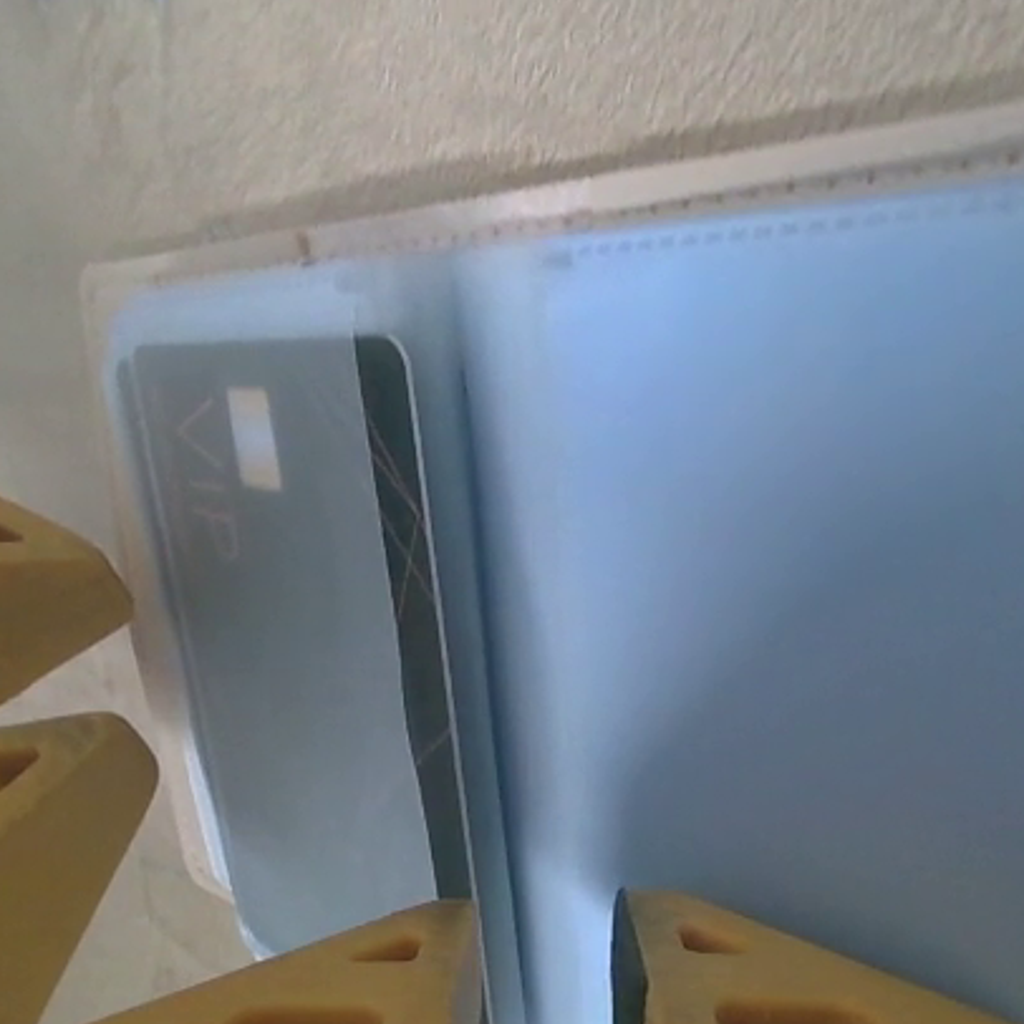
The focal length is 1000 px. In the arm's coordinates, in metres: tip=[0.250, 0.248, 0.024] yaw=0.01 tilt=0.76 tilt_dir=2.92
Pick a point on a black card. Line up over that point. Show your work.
Black card: at (288, 664)
Spot straight below the gripper: (610, 901)
Error right in the picture ≈ -0.042 m
Error up in the picture ≈ 0.016 m
Picture right, in the arm's axes = (cos(yaw), sin(yaw)) = (cos(0.01), sin(0.01)) = (1.000, 0.010)
Picture up, in the arm's axes = (-sin(yaw), cos(yaw)) = (-0.010, 1.000)
Move = error right × picture right + error up × picture up = -0.042 × (1.000, 0.010) + 0.016 × (-0.010, 1.000) = (-0.042, 0.016) m
Target = tip + move = (0.250, 0.248) + (-0.042, 0.016) = (0.208, 0.264) m
Distance to move = √((-0.042)² + 0.016²) = 0.045 m
Lined up to begin with (within 0.02 m)? 0.045 ≥ 0.02, so no
